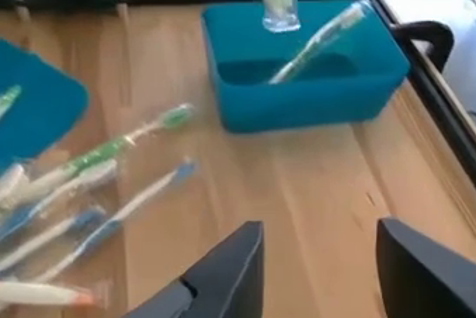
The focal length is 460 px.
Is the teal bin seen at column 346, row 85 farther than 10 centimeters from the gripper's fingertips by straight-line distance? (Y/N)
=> Y
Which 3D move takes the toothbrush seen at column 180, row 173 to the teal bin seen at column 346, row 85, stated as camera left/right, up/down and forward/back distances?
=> 14.5 centimeters right / 8.0 centimeters up / 2.8 centimeters forward
